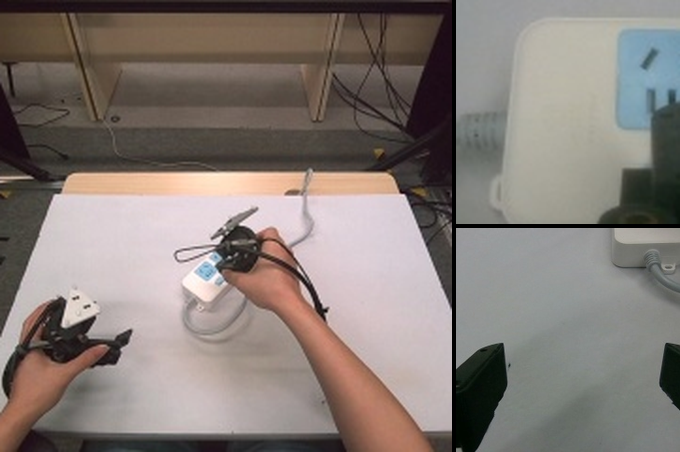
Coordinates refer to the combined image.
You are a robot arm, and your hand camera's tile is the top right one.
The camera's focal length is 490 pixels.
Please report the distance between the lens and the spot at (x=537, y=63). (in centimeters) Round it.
16 cm
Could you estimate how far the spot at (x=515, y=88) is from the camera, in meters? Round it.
0.16 m
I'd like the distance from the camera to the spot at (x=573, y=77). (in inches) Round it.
6 in
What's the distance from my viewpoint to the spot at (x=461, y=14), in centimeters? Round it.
20 cm
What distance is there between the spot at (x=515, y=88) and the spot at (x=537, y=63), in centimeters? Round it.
1 cm
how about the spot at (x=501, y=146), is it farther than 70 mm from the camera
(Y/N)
Y
